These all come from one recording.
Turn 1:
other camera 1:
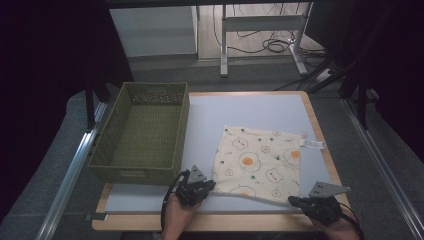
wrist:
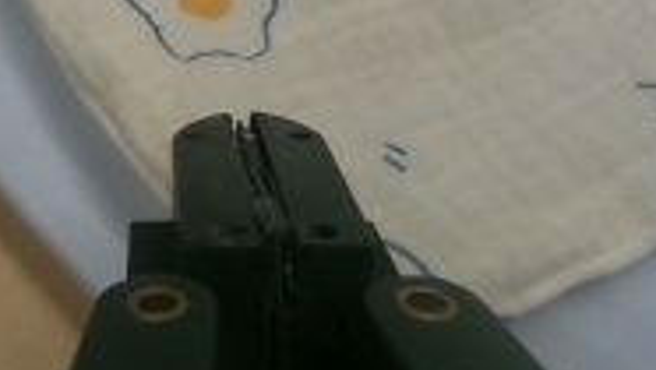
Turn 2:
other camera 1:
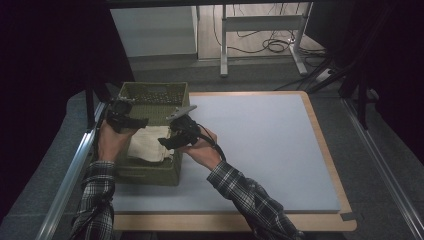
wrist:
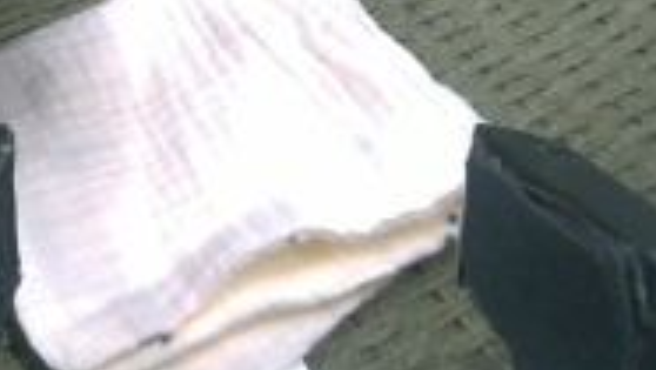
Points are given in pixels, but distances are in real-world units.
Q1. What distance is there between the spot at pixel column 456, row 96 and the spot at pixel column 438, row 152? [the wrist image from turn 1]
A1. about 1.5 cm

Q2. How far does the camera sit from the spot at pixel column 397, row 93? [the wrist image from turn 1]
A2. about 17.5 cm

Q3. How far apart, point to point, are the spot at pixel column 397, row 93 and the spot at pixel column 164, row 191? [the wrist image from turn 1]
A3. about 5.6 cm

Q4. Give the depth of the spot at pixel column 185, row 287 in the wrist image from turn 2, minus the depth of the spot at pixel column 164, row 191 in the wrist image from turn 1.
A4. 5.5 cm

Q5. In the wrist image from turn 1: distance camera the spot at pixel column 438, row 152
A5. about 16.9 cm

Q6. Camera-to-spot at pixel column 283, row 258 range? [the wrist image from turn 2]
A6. about 22.2 cm

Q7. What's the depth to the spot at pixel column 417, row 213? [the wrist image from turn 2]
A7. about 22.7 cm

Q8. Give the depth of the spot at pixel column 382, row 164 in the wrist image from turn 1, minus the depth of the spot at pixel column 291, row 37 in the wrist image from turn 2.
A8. -9.3 cm

